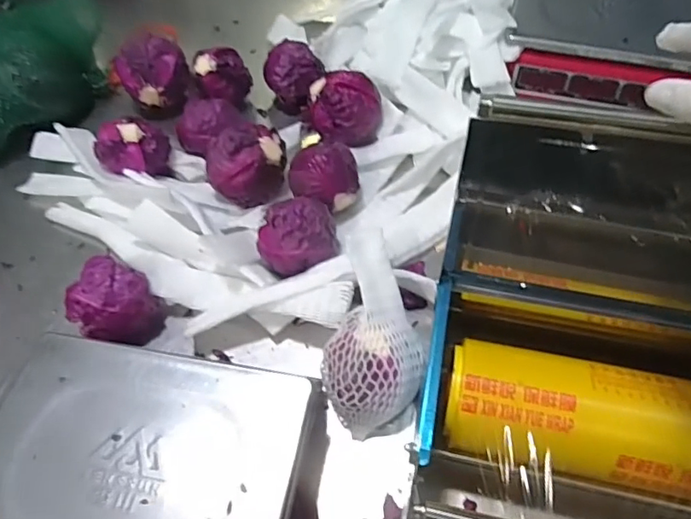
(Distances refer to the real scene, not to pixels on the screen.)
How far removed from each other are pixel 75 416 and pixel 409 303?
1.258 ft

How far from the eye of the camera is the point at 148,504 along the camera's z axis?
449 mm

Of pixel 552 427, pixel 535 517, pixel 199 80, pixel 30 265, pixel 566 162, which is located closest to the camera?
pixel 552 427

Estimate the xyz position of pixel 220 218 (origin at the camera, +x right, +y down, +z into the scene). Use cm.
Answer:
(-17.5, -5.8, 73.1)

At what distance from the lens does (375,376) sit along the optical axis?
0.524 metres

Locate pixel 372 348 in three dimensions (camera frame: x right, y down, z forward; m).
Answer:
(0.027, 0.091, 0.533)

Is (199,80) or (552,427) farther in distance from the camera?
(199,80)

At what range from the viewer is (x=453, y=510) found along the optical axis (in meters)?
0.391

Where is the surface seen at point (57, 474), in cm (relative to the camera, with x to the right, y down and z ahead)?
(-25.6, 19.1, 46.5)

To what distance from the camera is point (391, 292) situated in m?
0.567

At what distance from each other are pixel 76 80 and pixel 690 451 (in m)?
0.916

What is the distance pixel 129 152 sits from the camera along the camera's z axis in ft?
2.357

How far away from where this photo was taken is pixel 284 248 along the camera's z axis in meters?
0.627

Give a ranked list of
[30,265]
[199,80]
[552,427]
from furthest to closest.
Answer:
[199,80]
[30,265]
[552,427]

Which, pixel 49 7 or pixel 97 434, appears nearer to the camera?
pixel 97 434

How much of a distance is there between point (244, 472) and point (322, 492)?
0.127 metres

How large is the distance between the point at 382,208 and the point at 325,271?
0.499 feet

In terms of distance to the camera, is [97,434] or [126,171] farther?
[126,171]

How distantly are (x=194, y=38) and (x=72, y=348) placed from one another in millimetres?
676

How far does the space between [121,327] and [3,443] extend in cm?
15.9

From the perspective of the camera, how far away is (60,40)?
2.568ft

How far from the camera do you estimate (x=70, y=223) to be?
0.728 metres

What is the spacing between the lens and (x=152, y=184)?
0.714m
